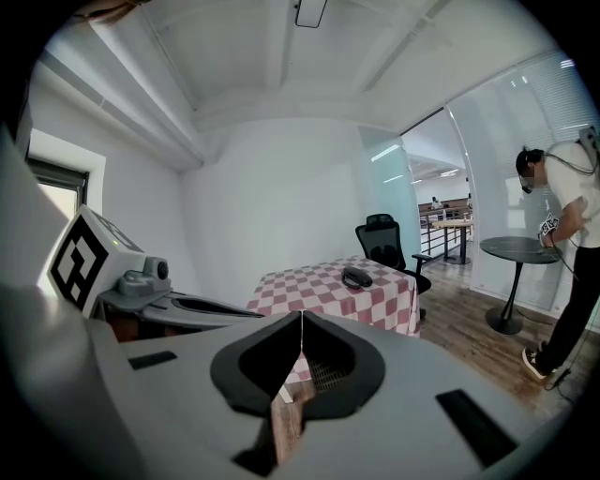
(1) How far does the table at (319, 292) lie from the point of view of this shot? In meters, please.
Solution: around 0.64 metres
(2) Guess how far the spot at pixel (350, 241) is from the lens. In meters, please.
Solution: around 1.75 metres
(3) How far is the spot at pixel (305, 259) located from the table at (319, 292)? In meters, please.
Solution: around 1.02 metres
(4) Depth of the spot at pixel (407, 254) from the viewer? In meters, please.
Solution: around 1.89 metres
